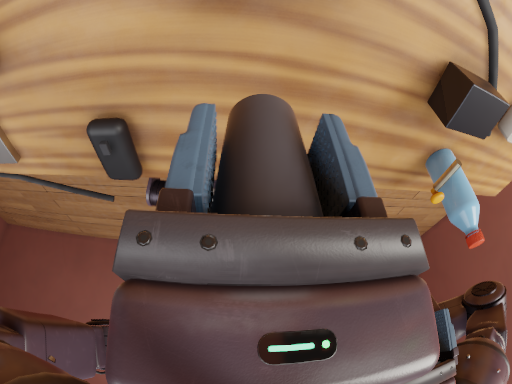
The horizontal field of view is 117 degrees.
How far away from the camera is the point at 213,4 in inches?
6.88

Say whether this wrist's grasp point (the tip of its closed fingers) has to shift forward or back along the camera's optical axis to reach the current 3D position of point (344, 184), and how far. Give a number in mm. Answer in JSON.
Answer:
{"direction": "back", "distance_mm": 38}

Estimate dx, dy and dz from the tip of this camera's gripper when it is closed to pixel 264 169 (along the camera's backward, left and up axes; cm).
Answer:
(3.1, 0.2, -2.1)

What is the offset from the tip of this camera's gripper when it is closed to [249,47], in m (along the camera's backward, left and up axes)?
(-0.085, 0.011, 0.110)

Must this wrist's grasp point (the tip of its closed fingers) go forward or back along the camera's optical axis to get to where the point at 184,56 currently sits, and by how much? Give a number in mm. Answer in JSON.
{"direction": "forward", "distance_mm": 89}

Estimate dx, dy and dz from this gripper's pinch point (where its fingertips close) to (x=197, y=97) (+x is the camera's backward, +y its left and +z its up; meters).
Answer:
(-0.131, 0.070, 0.076)

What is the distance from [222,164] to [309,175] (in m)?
0.039

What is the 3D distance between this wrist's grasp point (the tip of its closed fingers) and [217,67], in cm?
14.7

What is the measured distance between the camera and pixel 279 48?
0.703ft

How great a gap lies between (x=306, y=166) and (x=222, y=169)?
0.037 m

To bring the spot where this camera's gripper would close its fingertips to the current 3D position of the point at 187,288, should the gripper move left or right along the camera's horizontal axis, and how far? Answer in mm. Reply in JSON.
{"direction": "left", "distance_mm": 22}

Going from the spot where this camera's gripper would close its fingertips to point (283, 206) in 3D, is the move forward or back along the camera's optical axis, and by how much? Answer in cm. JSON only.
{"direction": "back", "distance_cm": 4.2}

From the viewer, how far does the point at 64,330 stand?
25.9 cm

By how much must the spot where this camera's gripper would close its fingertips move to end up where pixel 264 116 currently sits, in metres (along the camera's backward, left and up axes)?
(0.008, 0.001, 0.008)

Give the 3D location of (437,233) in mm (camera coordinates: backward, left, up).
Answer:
(-2255, -2027, -464)

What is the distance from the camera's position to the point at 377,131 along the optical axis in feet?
0.990

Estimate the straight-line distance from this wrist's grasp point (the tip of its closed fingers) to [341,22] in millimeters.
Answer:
162

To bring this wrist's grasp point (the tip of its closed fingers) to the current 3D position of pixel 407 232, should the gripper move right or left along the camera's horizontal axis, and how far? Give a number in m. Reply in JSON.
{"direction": "right", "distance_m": 0.045}

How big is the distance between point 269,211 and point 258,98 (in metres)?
0.074

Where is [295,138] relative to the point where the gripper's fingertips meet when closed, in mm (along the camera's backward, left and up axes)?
(11, -14, -4)
